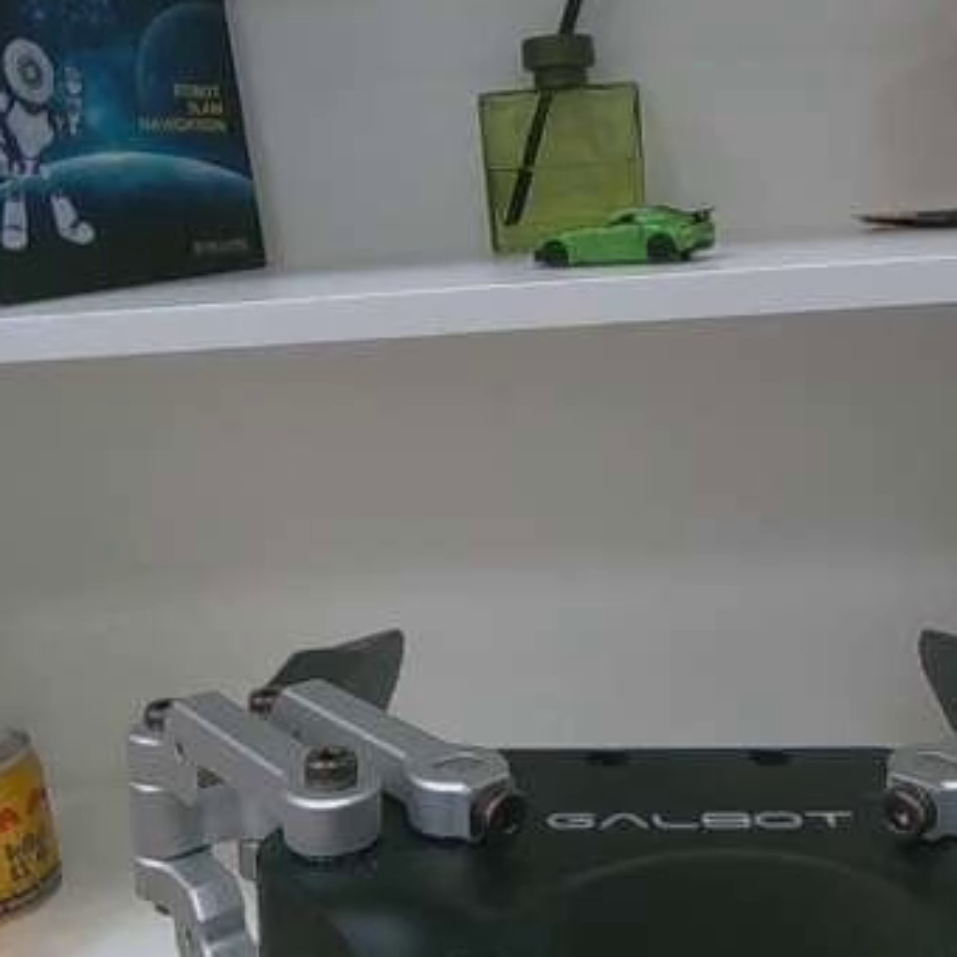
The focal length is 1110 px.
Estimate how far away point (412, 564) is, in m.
0.711
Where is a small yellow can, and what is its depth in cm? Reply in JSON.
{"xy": [7, 823], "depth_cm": 60.5}
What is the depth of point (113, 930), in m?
0.600
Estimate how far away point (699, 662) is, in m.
0.715
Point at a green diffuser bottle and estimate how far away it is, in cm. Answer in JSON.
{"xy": [561, 156], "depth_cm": 61.7}
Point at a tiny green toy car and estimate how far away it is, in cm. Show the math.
Position in the image: (626, 237)
Edge pixels: (541, 240), (712, 233)
Span in pixels = √((712 − 541)² + (240 − 233)²) = 171 px
Real span ≈ 7.5 cm
Depth = focal length × real span ÷ span in pixels = 1110 × 7.5 ÷ 171 = 48.7 cm
